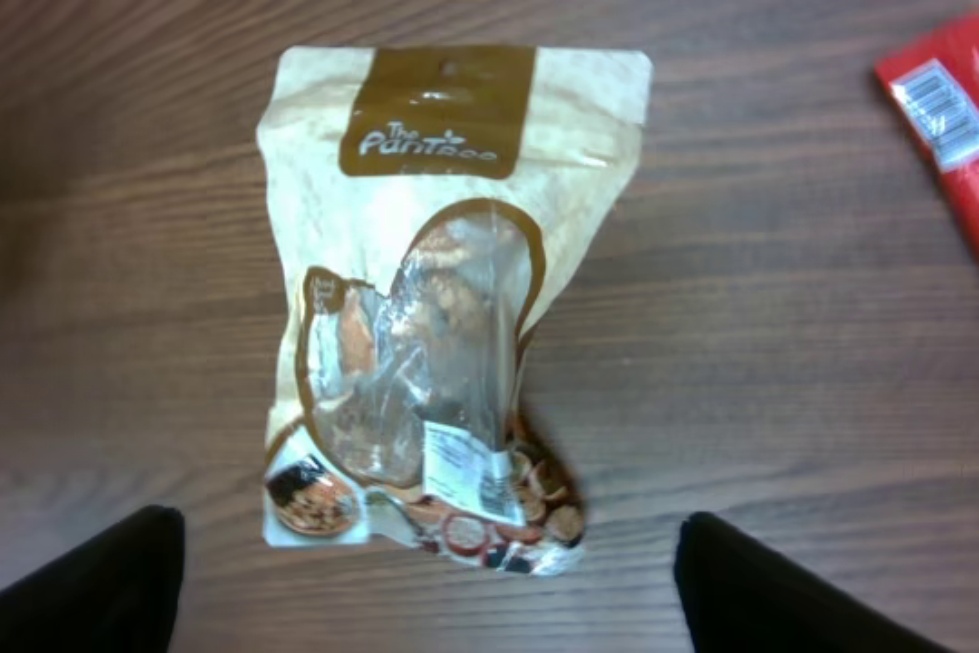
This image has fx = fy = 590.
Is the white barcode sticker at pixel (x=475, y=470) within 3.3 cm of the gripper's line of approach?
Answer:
no
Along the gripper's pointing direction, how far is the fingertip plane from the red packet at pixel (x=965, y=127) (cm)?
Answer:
13.0 cm
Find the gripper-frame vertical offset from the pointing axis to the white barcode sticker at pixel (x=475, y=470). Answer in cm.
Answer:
down 7.8 cm
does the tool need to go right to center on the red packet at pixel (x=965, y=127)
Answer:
yes
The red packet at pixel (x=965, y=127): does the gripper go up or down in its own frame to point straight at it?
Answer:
up
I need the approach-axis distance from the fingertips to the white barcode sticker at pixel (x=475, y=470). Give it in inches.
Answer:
4.6 in
